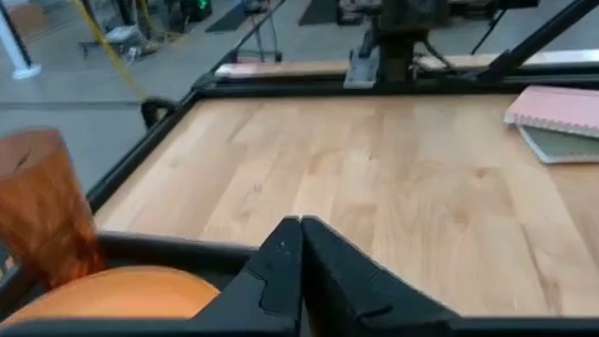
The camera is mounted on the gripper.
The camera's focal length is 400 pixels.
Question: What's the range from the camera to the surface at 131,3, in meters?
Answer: Its depth is about 4.899 meters.

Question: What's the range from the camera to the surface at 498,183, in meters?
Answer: Its depth is about 0.488 meters.

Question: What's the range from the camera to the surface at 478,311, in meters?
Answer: Its depth is about 0.347 meters.

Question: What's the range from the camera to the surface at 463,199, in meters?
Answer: Its depth is about 0.470 meters.

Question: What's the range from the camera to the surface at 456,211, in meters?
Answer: Its depth is about 0.453 meters.

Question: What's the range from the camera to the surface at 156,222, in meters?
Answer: Its depth is about 0.485 meters.

